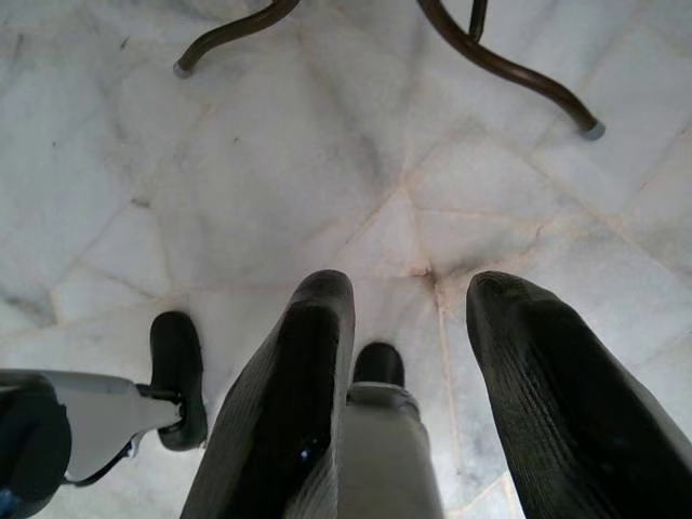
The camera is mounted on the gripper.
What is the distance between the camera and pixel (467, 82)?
From the lens, pixel (467, 82) is about 65.7 cm away.
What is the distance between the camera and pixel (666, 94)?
From the lens, pixel (666, 94) is about 62.8 cm away.
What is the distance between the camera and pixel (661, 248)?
From the lens, pixel (661, 248) is about 61.1 cm away.
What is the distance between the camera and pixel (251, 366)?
From the lens, pixel (251, 366) is about 7.6 cm away.
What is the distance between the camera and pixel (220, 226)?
From the lens, pixel (220, 226) is about 67.6 cm away.
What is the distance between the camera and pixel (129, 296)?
From the lens, pixel (129, 296) is about 68.1 cm away.
